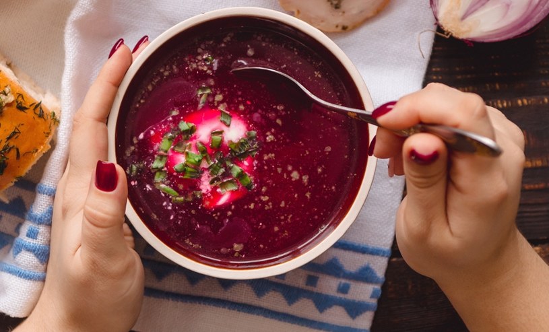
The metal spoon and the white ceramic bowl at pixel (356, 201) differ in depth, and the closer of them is the metal spoon.
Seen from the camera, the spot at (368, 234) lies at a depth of 59 cm.
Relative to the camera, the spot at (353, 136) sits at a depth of 54 cm.
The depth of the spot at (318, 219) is 54 cm.
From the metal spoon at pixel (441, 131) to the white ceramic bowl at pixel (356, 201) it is 12 cm.
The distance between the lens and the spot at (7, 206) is 59 cm.
